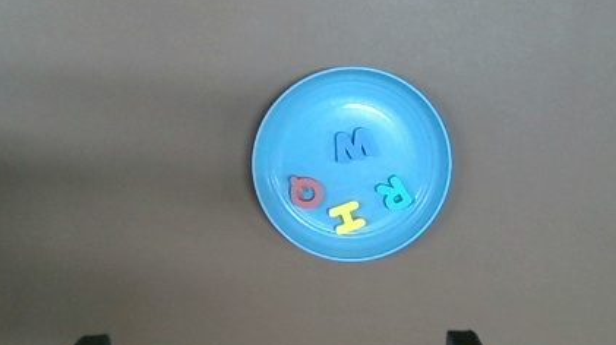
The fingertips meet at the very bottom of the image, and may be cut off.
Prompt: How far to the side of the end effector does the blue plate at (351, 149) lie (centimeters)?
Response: right: 4.9cm

